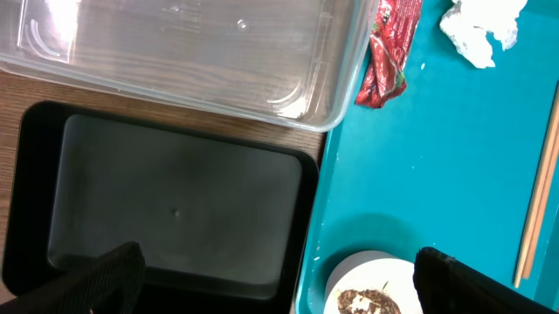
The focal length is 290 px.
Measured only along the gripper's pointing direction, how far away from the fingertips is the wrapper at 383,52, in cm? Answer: 22.5 centimeters
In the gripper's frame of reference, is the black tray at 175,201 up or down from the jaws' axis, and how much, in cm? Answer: Down by 10.3 centimeters
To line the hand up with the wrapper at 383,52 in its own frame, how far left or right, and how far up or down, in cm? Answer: Right by 10.3 centimeters, up by 4.3 centimeters
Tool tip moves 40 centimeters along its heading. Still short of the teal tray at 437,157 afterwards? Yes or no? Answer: No
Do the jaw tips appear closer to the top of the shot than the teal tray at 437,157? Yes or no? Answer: No
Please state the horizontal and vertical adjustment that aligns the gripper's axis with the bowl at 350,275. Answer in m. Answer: Right by 0.072 meters, down by 0.162 meters
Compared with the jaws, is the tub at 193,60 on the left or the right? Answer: Left
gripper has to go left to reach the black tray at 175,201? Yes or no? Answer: Yes
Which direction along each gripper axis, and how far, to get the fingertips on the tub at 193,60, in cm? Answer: Left by 8.8 centimeters, up by 3.4 centimeters, forward by 23.1 centimeters
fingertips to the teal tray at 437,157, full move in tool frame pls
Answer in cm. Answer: Right by 17.4 centimeters, down by 6.5 centimeters, forward by 21.0 centimeters
